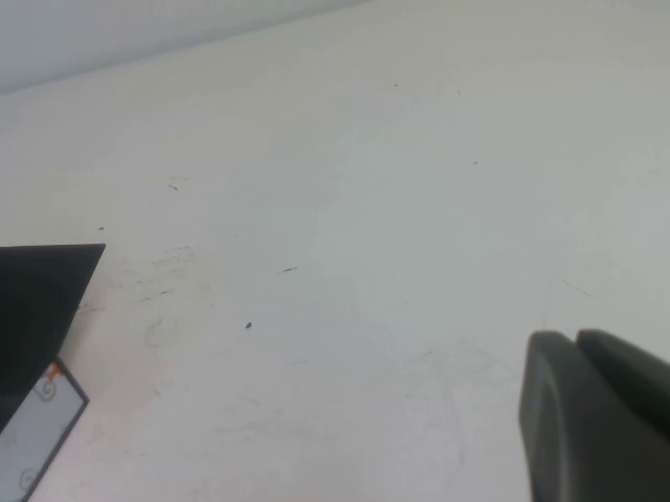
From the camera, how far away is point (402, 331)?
13.61 inches

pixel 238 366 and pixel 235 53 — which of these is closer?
pixel 238 366

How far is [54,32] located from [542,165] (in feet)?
1.879

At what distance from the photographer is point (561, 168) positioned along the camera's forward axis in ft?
1.396

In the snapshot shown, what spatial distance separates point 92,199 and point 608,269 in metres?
0.401

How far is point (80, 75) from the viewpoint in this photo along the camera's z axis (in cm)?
77.4

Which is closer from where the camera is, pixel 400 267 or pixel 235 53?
pixel 400 267

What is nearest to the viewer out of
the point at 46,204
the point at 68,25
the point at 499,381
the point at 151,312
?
the point at 499,381

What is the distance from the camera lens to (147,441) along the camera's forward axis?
0.326m

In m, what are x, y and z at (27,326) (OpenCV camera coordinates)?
(-0.160, 0.033, 0.336)

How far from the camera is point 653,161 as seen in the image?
1.342 ft

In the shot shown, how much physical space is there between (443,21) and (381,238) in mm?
354

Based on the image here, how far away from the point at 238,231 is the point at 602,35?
14.41 inches

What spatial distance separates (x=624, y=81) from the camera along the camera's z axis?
0.493 m

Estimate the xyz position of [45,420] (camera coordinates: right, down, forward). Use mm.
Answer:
(-146, 80, 326)

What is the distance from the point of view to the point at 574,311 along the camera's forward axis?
33.0 cm

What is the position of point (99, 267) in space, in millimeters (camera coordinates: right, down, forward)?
(-166, 2, 455)

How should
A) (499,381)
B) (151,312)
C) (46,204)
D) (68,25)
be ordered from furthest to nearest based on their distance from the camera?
(68,25) → (46,204) → (151,312) → (499,381)

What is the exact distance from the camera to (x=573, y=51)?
21.53 inches

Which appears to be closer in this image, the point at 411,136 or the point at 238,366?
the point at 238,366

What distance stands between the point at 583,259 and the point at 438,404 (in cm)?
12.4

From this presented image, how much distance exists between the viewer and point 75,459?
328 millimetres

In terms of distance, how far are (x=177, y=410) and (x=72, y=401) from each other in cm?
5.9
